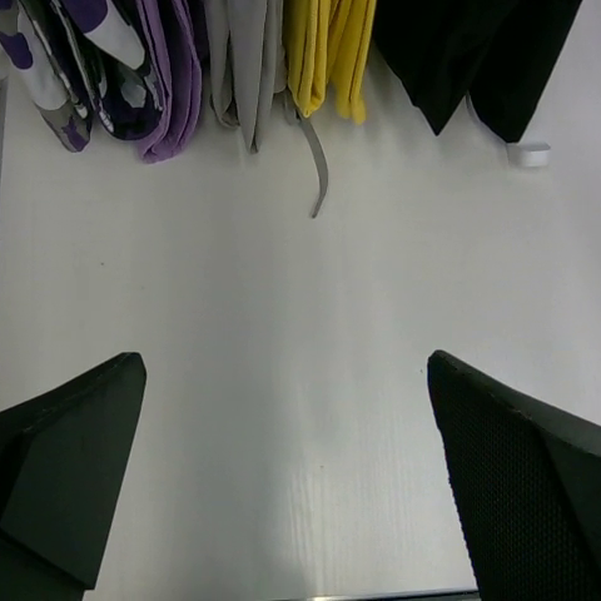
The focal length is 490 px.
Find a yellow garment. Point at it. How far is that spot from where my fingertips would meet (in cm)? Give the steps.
Where the fingertips would meet: pixel (281, 364), depth ≈ 14.9 cm
Yellow garment: pixel (319, 30), depth ≈ 33.3 cm
Forward = object depth - fingertip depth = 33.3 - 14.9 = 18.4 cm
Right of the fingertips ≈ 2.8 cm
Down from the fingertips ≈ -20.5 cm
Total distance = √(forward² + right² + down²) = √(18.4² + 2.8² + (-20.5)²) = 27.7 cm
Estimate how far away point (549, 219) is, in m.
0.456
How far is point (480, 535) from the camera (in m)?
0.109
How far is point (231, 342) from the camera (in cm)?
43.1
